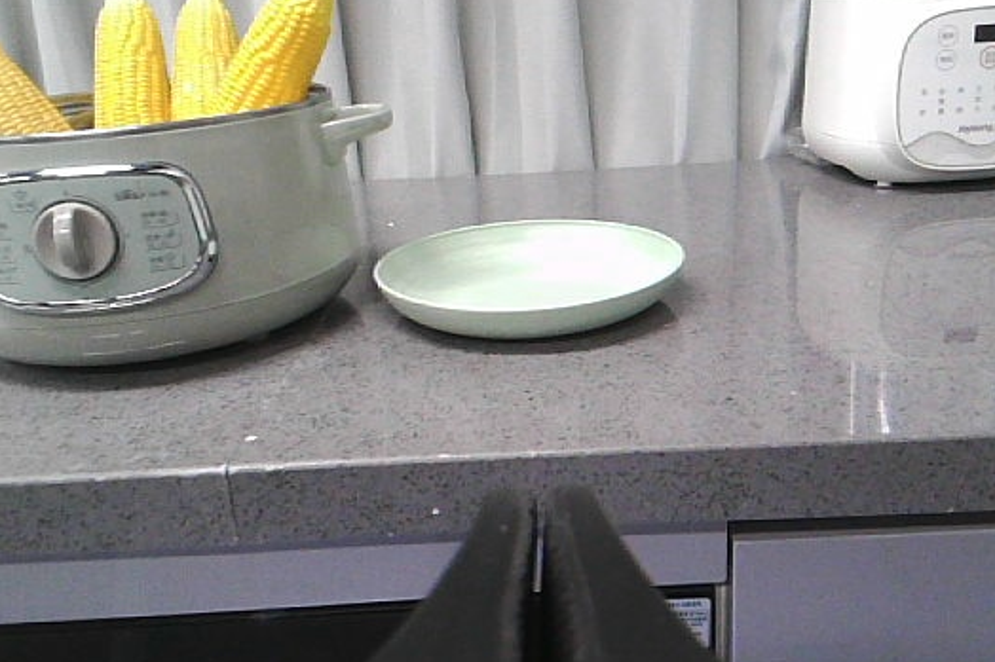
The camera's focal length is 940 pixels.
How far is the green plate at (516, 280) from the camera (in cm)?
58.3
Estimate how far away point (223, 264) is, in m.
0.506
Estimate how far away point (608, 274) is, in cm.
62.7
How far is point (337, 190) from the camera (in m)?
0.577
